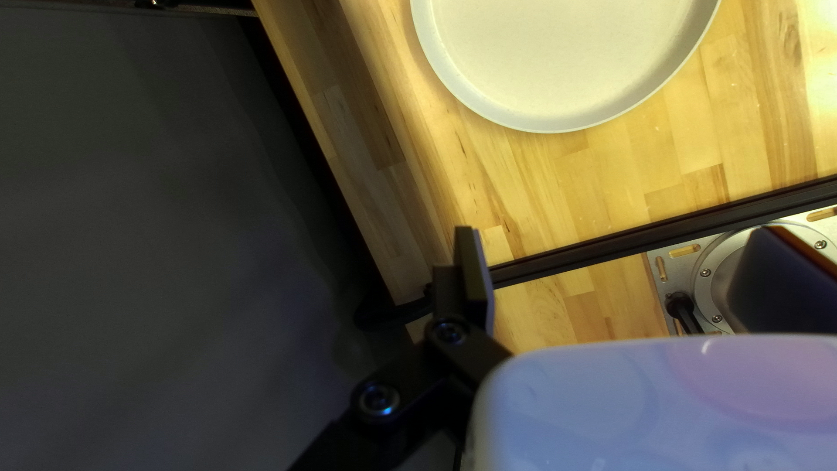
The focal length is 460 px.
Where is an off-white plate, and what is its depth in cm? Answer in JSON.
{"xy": [550, 64], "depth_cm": 41.7}
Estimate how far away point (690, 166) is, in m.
0.430
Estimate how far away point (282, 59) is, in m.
0.467
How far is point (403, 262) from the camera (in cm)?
53.5
